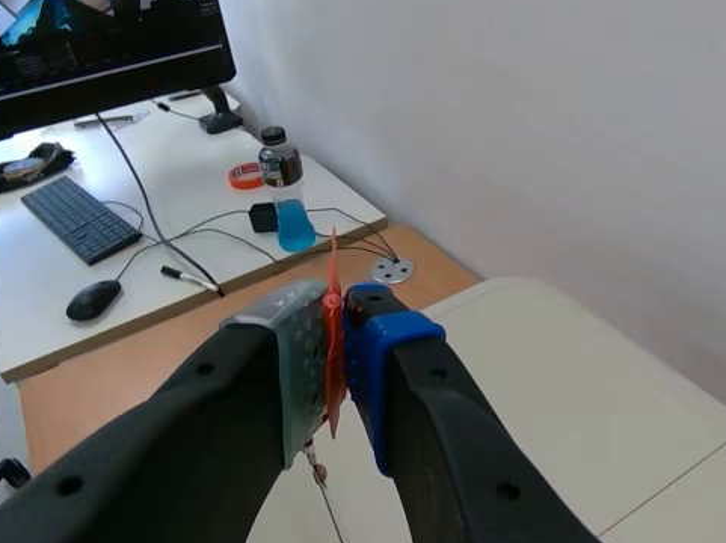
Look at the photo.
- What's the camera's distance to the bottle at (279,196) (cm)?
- Around 105.0 centimetres
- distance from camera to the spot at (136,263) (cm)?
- Around 112.2 centimetres
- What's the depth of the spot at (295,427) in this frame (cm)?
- Around 11.3 centimetres
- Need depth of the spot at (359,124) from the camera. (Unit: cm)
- Around 115.8 centimetres
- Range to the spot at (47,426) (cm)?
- Around 83.1 centimetres
